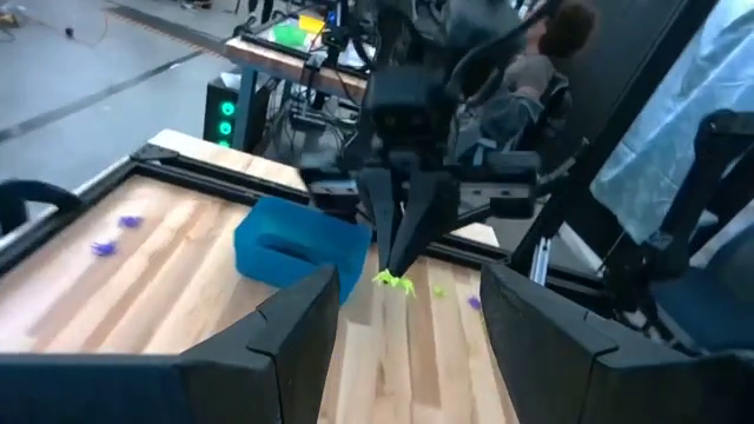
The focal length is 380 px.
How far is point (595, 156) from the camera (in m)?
0.609
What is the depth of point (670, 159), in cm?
218.9
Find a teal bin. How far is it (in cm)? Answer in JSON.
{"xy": [291, 239], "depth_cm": 62.8}
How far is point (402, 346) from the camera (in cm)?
53.6
